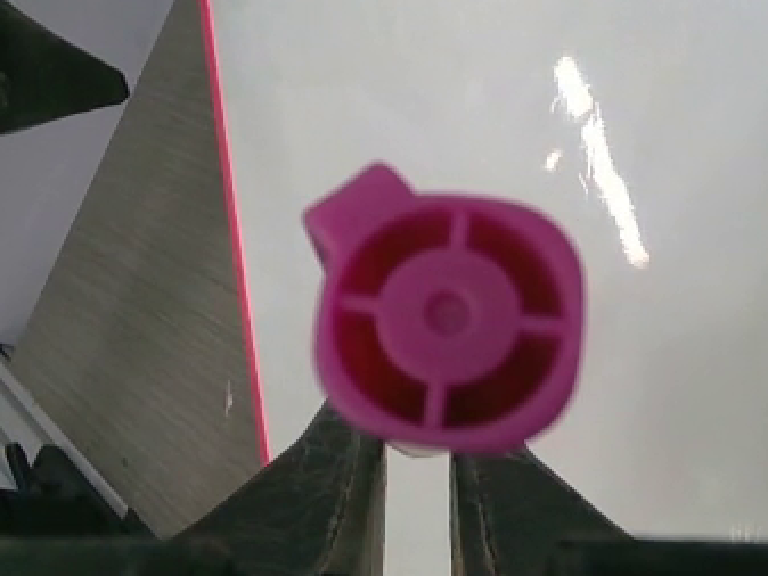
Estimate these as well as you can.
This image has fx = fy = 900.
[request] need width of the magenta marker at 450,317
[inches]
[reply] 0.8 inches wide.
